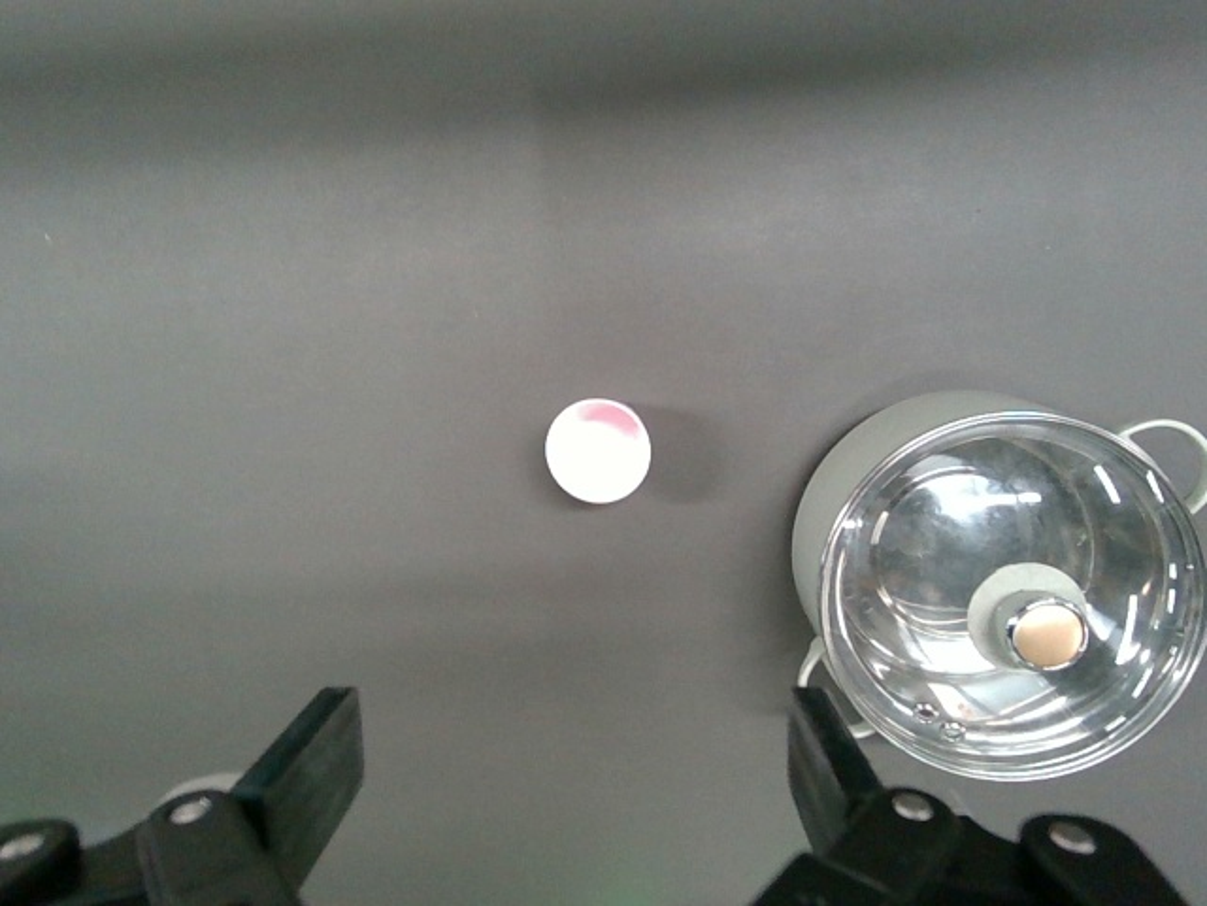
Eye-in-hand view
how wide would u say the pink cup is
A: 153 millimetres B: 87 millimetres
B
The pink cup is how far from the camera?
A: 601 millimetres B: 377 millimetres
A
